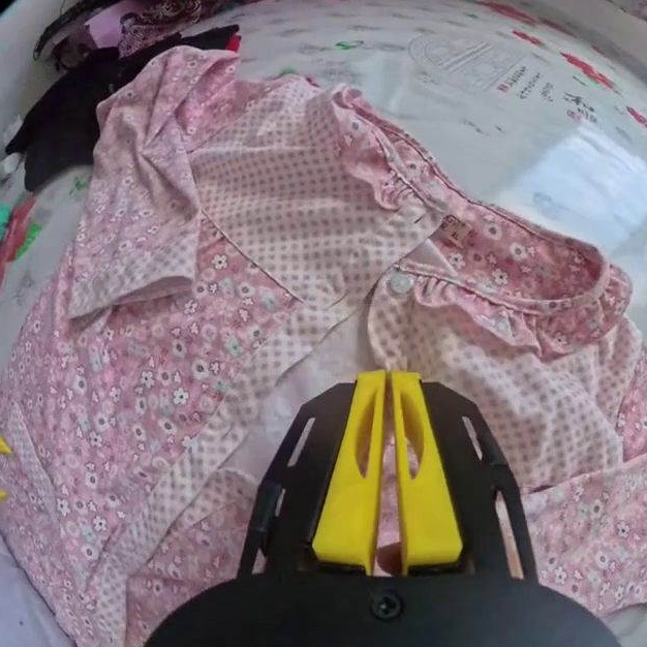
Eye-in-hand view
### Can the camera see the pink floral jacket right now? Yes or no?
Yes.

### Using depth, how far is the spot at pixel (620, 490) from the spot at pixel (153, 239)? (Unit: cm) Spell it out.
Forty centimetres.

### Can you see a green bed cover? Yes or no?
No.

